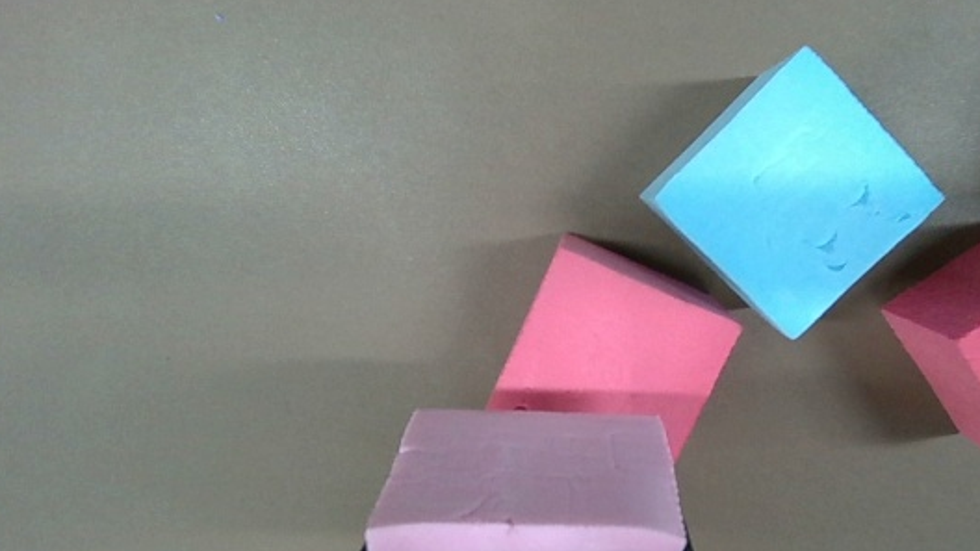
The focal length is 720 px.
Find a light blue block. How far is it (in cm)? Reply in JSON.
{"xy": [795, 190], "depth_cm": 20.6}
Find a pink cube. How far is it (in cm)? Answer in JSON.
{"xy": [526, 531], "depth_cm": 12.7}
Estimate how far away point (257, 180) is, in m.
0.268
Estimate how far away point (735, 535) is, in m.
0.287
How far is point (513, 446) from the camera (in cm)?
15.9
